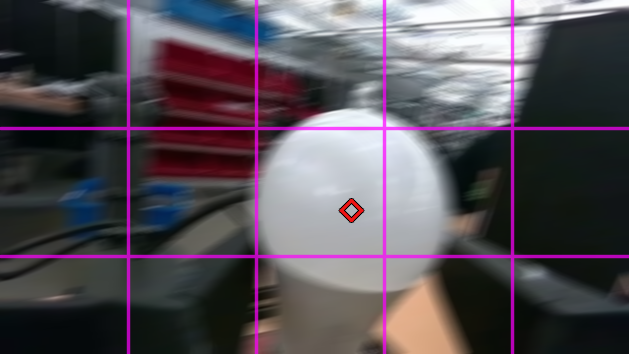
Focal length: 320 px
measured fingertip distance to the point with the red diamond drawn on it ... 2.9 cm
